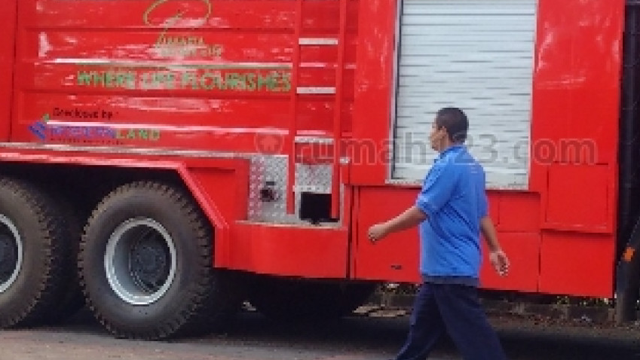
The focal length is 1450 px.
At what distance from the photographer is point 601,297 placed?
8.74 m

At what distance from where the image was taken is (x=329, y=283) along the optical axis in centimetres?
1079

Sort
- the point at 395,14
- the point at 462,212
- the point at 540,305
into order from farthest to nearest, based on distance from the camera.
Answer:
the point at 540,305 → the point at 395,14 → the point at 462,212

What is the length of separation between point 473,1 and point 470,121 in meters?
0.77

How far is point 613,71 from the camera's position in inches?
341

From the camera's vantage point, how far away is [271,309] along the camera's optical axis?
11.5 meters

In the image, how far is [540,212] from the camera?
8.87m

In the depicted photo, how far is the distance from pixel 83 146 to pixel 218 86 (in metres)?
1.23

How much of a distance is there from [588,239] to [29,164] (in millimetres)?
4352

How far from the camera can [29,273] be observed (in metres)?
10.9

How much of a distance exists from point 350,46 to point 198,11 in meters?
1.27

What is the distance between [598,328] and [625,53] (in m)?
3.42

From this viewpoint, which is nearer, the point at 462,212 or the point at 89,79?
the point at 462,212

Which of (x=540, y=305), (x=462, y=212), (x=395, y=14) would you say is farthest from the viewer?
(x=540, y=305)

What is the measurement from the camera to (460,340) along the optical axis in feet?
25.3

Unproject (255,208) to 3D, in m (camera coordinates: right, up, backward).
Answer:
(-0.44, -0.20, -10.06)

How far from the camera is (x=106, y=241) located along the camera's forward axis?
34.4 feet

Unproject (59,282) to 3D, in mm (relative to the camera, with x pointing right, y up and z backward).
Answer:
(-1914, -751, -10907)

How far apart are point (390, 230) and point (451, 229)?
339 millimetres

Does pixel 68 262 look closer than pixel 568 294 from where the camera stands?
No

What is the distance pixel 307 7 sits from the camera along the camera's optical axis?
994cm

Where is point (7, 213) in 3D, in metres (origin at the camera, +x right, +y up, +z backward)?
(-2.30, -0.24, -10.94)
